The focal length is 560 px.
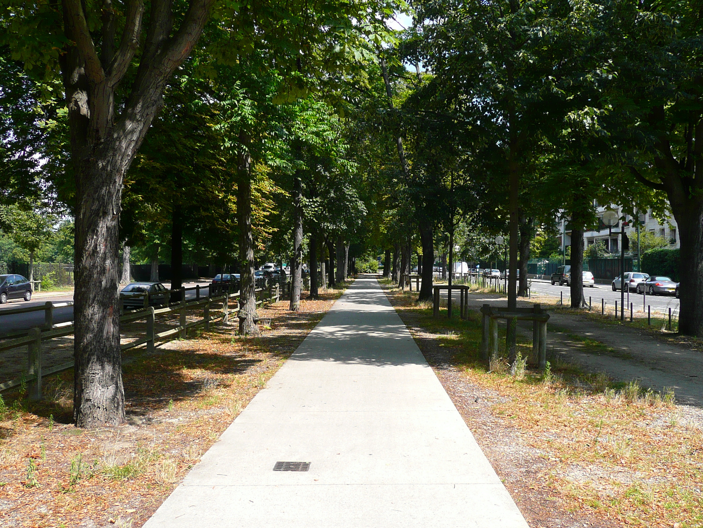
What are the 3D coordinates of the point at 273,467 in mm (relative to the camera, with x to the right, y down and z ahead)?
(-677, 1755, 4850)

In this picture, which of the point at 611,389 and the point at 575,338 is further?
the point at 575,338

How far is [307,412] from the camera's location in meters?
6.67

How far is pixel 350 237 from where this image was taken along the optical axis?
111ft

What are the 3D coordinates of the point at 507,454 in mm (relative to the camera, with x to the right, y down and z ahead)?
(1484, 1810, 5327)

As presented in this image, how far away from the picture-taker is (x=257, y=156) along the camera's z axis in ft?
44.6

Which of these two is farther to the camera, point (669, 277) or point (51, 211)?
point (669, 277)

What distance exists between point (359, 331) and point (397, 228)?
17210 millimetres

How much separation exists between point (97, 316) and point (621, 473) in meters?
5.45

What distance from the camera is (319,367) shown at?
31.9 ft

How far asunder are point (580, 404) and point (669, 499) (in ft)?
9.86

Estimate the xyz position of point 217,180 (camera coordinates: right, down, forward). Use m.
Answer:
(-3.90, -2.43, 16.37)

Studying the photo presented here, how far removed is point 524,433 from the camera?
19.6 ft

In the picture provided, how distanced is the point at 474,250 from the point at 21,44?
4970 centimetres

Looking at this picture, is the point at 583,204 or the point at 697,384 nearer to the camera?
the point at 697,384

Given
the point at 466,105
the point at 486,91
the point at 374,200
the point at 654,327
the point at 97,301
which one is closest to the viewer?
the point at 97,301

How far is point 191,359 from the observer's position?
11.0m

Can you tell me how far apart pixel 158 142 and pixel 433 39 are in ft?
22.4

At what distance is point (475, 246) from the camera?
157ft

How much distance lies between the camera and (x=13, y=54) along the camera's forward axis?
6.91m

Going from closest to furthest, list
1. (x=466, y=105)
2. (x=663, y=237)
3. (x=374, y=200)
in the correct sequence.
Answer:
(x=466, y=105), (x=374, y=200), (x=663, y=237)

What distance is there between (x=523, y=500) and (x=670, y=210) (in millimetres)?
15609

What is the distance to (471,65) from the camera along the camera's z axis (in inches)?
470
